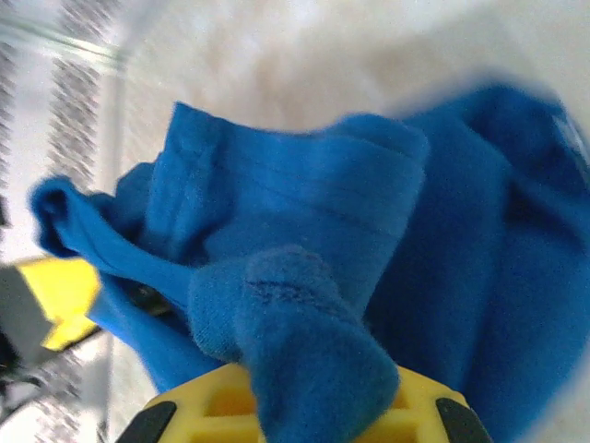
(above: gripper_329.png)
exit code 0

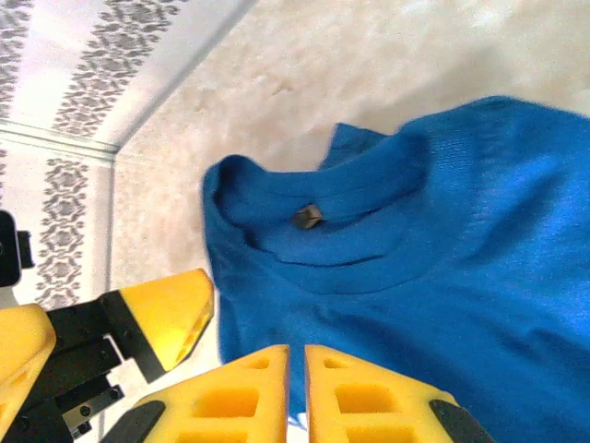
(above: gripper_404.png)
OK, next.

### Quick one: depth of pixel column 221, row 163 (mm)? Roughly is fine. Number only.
244

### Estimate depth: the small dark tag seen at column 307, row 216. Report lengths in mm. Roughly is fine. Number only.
202

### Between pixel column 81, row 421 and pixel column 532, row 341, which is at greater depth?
pixel column 81, row 421

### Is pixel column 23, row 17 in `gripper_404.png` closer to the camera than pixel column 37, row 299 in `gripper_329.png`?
No.

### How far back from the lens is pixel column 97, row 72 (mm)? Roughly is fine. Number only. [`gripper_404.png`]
527

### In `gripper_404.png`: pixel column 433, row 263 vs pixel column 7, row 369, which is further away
pixel column 433, row 263

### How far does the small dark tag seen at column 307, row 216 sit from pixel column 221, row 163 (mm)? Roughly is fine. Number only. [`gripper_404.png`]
79

